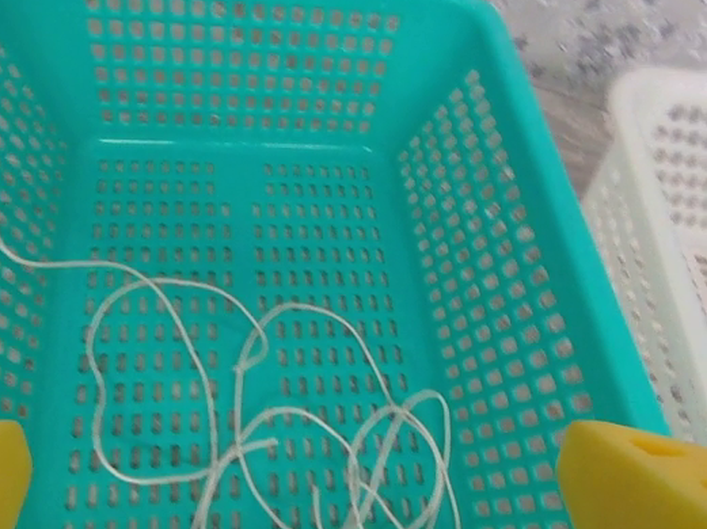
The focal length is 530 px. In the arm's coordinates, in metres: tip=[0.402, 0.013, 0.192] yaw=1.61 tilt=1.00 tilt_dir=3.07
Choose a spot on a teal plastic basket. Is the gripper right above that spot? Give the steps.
Teal plastic basket: at (238, 48)
Where the gripper would land: (230, 526)
Error right in the picture ≈ -0.013 m
Error up in the picture ≈ 0.230 m
Picture right, in the arm's axes = (cos(yaw), sin(yaw)) = (cos(1.61), sin(1.61)) = (-0.039, 0.999)
Picture up, in the arm's axes = (-sin(yaw), cos(yaw)) = (-0.999, -0.039)
Move = error right × picture right + error up × picture up = -0.013 × (-0.039, 0.999) + 0.230 × (-0.999, -0.039) = (-0.229, -0.022) m
New position = tip + move = (0.402, 0.013) + (-0.229, -0.022) = (0.173, -0.009) m
Length of the move = √((-0.229)² + (-0.022)²) = 0.230 m
Lined up (within 0.02 m)? 0.230 ≥ 0.02, so no
